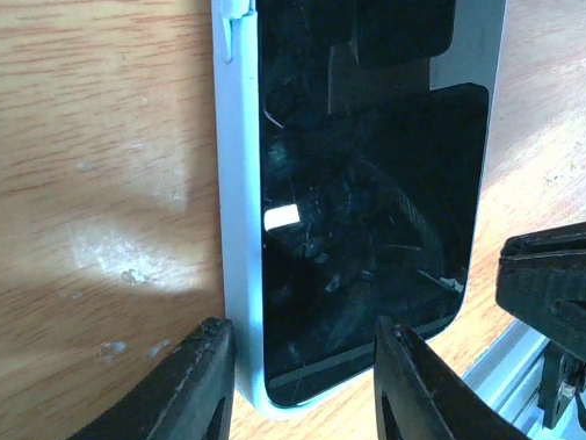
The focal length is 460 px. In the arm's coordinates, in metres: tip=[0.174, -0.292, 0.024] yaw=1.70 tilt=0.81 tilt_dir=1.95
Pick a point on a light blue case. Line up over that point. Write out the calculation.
Light blue case: at (238, 255)
Spot straight below the gripper: (289, 334)
Gap right in the image ~ -0.010 m
Gap up in the image ~ 0.021 m
Image right, in the arm's axes = (cos(yaw), sin(yaw)) = (cos(1.70), sin(1.70)) = (-0.129, 0.992)
Image up, in the arm's axes = (-sin(yaw), cos(yaw)) = (-0.992, -0.129)
Move = gap right * image right + gap up * image up = -0.010 * (-0.129, 0.992) + 0.021 * (-0.992, -0.129) = (-0.020, -0.013) m
New position = tip + move = (0.174, -0.292) + (-0.020, -0.013) = (0.154, -0.305) m
Length of the move = sqrt((-0.020)**2 + (-0.013)**2) = 0.024 m
Already lined up (within 0.02 m)? 0.024 >= 0.02, so no
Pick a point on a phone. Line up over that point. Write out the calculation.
Phone: at (375, 197)
Spot straight below the gripper: (289, 334)
Gap right in the image ~ 0.025 m
Gap up in the image ~ 0.026 m
Image right, in the arm's axes = (cos(yaw), sin(yaw)) = (cos(1.70), sin(1.70)) = (-0.129, 0.992)
Image up, in the arm's axes = (-sin(yaw), cos(yaw)) = (-0.992, -0.129)
Move = gap right * image right + gap up * image up = 0.025 * (-0.129, 0.992) + 0.026 * (-0.992, -0.129) = (-0.029, 0.021) m
New position = tip + move = (0.174, -0.292) + (-0.029, 0.021) = (0.145, -0.271) m
Length of the move = sqrt((-0.029)**2 + 0.021**2) = 0.036 m
Already lined up (within 0.02 m)? 0.036 >= 0.02, so no
